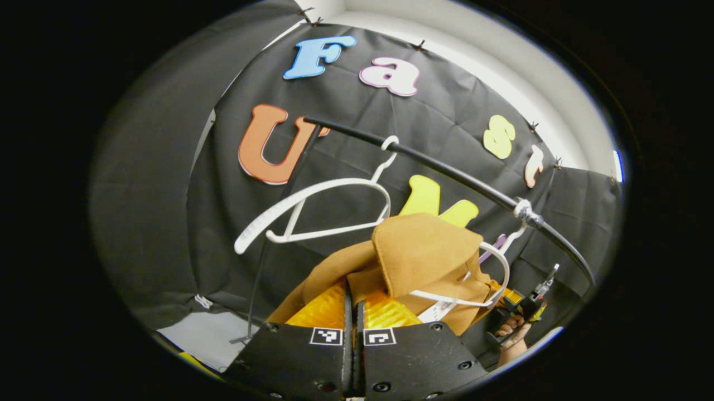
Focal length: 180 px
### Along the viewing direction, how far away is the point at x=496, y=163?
about 55.8cm

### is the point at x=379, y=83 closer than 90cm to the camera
yes

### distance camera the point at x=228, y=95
about 42.1cm

